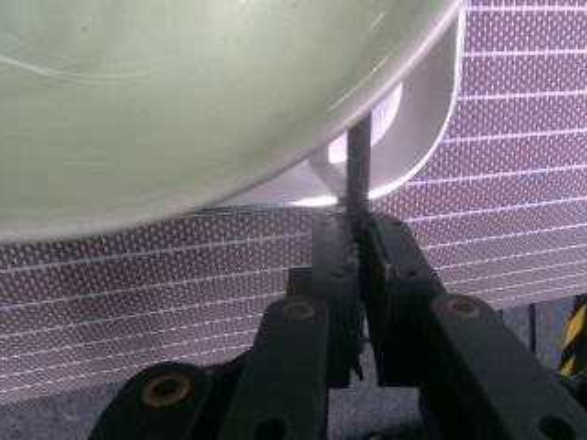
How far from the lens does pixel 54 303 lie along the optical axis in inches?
4.79

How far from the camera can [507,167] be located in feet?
0.429

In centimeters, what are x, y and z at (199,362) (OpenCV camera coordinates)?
(-3.8, 5.8, 16.6)

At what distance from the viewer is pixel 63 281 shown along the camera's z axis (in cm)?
11.8

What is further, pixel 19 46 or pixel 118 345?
pixel 118 345

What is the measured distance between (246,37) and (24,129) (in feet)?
0.152

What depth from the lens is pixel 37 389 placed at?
6.04 inches

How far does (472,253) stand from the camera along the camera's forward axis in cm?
14.8

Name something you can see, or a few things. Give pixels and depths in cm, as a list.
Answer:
- green bowl (158,101): 7.7 cm

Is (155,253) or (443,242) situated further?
(443,242)

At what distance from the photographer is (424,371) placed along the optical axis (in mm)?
73

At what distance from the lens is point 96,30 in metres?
0.088

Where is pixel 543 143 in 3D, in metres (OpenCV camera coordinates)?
(0.086, -0.026, 0.131)

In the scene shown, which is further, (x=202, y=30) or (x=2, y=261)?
(x=2, y=261)

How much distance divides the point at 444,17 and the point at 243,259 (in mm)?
95

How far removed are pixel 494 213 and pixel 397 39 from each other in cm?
10.9

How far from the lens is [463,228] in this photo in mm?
138

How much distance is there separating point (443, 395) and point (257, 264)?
76mm
